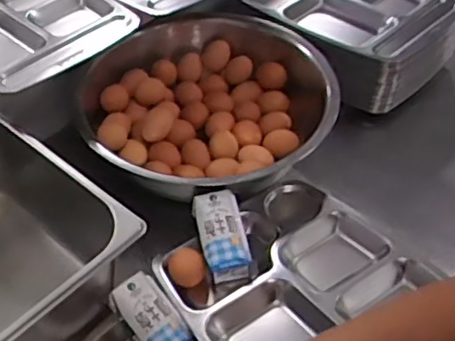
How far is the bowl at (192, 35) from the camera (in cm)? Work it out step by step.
Edges: (75, 105), (340, 105)
Real size ≈ 39.4 cm
Size in pixels = 340 - 75 = 265 px
Focal length ≈ 620 px
Depth = focal length · real size / size in pixels = 620 · 39.4 / 265 = 92.2 cm
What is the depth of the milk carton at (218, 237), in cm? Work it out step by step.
Edges: (211, 192), (233, 281)
Real size ≈ 10.9 cm
Size in pixels = √((233 - 211)² + (281 - 192)²) = 92 px
Depth = focal length · real size / size in pixels = 620 · 10.9 / 92 = 73.5 cm
